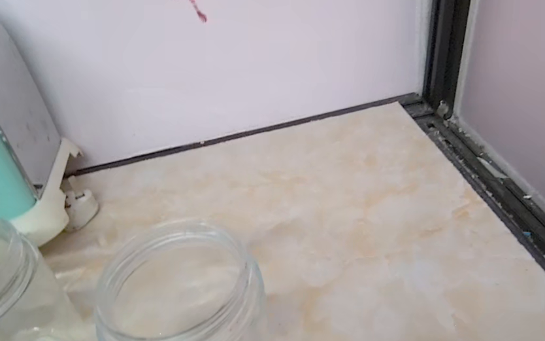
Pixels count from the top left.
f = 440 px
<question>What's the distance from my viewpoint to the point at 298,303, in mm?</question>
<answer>319 mm, roughly.</answer>
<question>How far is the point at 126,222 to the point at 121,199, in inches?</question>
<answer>About 1.6 in apart.</answer>
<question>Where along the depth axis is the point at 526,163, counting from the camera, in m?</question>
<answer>That's 0.466 m.</answer>
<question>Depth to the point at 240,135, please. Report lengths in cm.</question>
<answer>It's 57.6 cm away.</answer>
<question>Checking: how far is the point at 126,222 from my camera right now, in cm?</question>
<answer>Estimated at 42.2 cm.</answer>
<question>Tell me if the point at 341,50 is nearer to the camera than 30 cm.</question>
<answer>no</answer>
